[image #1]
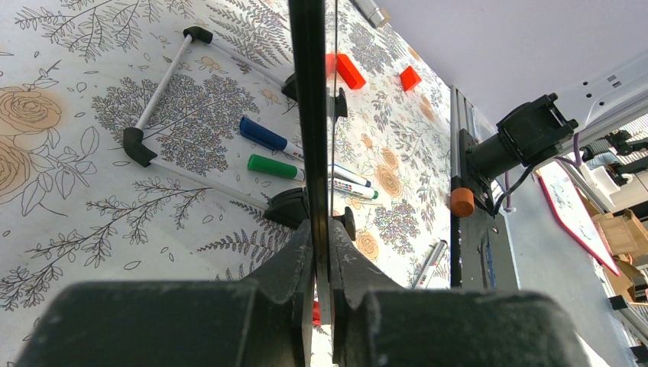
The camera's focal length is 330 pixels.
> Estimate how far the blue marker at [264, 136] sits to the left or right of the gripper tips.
About 4.8 cm to the left, I think.
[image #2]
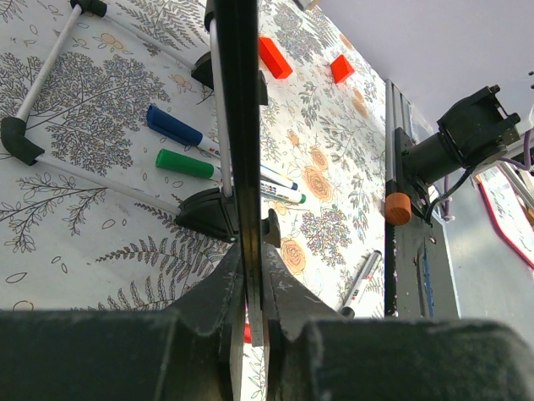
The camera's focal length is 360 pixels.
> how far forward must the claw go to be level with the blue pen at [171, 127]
Roughly 12.4 cm.
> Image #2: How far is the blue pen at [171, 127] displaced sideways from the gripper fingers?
About 5.8 cm to the left, I think.
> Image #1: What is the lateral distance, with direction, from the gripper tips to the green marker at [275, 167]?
3.8 cm to the left, approximately.
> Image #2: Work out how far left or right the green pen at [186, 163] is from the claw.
For the green pen at [186, 163]: 4.6 cm to the left.
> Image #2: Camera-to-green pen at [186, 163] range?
The green pen at [186, 163] sits about 24.5 cm away.
